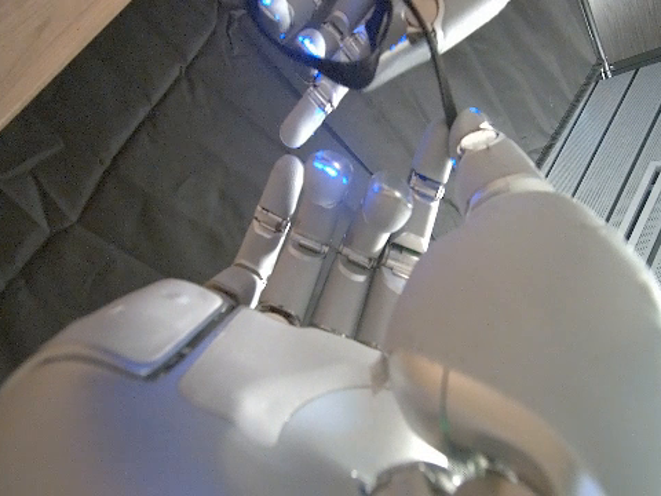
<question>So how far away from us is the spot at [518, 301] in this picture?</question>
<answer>2.1 inches.</answer>
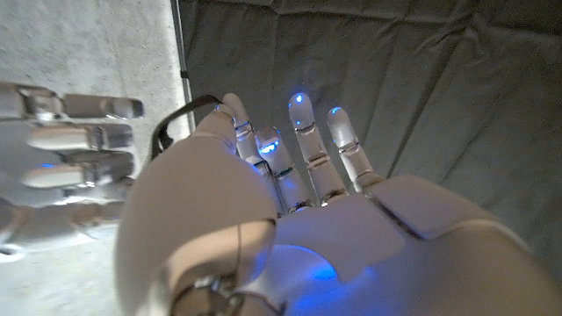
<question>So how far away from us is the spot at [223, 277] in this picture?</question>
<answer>1.9 inches.</answer>
